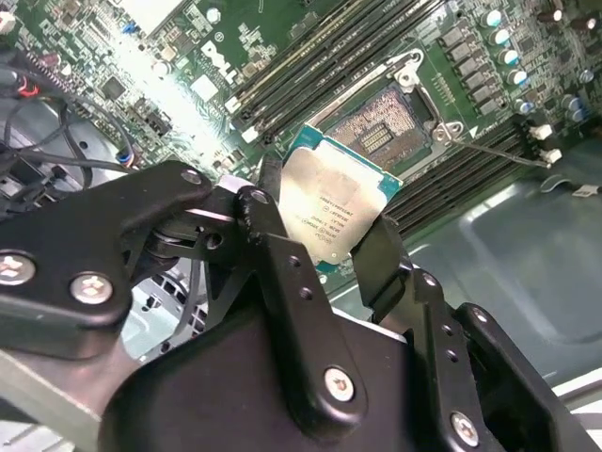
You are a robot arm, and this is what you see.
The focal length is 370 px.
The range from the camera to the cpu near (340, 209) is 14.7 cm.
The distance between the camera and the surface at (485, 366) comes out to 10.3 cm.
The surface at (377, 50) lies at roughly 22.9 cm from the camera.
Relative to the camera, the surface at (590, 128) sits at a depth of 25.8 cm.
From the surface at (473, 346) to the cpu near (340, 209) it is 6.7 cm.
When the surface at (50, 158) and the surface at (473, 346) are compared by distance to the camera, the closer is the surface at (473, 346).
